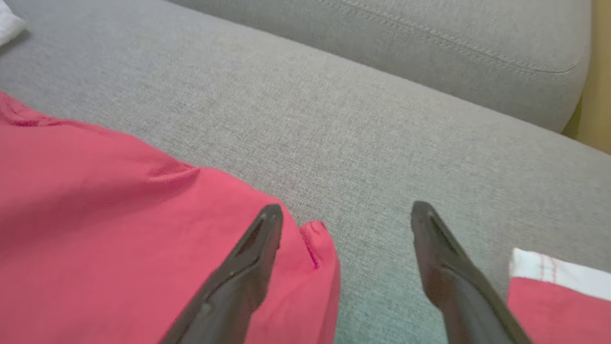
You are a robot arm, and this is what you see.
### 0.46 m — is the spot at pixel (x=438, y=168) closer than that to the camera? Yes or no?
yes

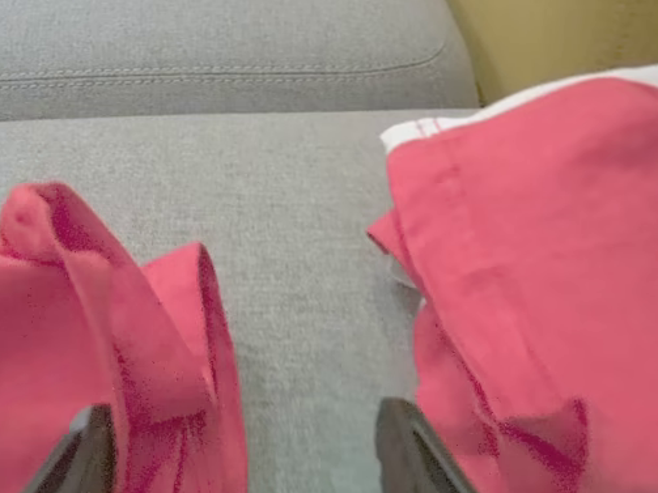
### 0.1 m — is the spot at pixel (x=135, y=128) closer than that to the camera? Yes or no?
no

